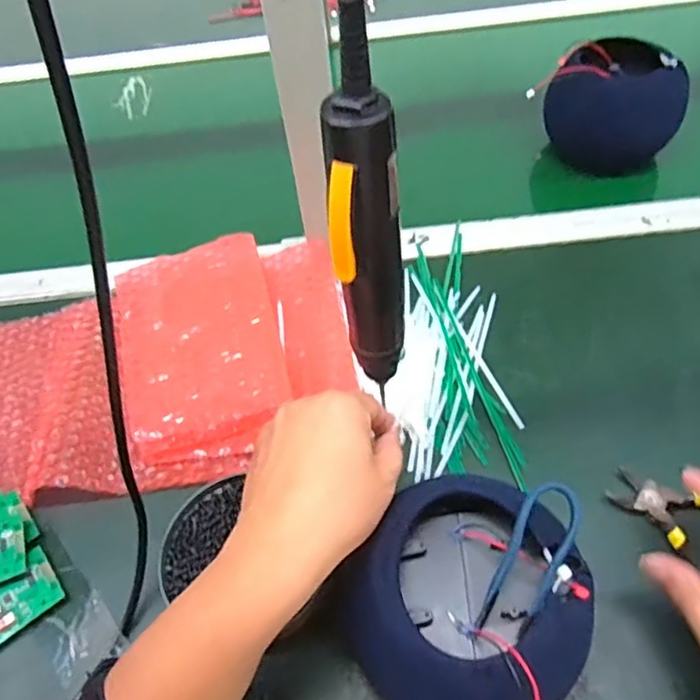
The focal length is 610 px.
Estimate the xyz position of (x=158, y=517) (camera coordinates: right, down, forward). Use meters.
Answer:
(-0.135, 0.119, 0.427)

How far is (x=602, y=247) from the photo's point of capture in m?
0.573

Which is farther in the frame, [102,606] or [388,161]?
[102,606]

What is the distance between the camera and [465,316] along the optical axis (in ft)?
1.718

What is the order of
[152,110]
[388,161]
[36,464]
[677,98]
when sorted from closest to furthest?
[388,161], [36,464], [677,98], [152,110]

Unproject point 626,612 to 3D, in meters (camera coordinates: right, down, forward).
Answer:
(0.173, 0.165, 0.373)

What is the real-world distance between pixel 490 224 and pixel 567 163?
0.139m

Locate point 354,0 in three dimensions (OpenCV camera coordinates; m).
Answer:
(0.002, -0.127, 0.224)

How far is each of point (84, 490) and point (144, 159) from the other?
1.378 feet

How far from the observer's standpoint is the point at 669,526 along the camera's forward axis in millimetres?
397

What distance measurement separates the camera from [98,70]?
84.2 cm

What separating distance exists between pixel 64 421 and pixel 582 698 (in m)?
0.401

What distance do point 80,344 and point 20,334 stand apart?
7.9 cm

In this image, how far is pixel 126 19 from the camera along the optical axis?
3.429 ft

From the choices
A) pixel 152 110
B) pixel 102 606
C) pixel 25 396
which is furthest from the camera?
pixel 152 110

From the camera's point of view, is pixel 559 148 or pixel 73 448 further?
pixel 559 148

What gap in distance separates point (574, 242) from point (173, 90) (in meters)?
0.559

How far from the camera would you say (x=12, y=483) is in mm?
462

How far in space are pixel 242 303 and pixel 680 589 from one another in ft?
1.235

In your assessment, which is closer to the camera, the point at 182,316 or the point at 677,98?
the point at 182,316

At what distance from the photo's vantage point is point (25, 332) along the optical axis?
0.558m

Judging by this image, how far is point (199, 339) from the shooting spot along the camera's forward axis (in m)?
0.502

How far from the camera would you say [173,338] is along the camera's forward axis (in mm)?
506
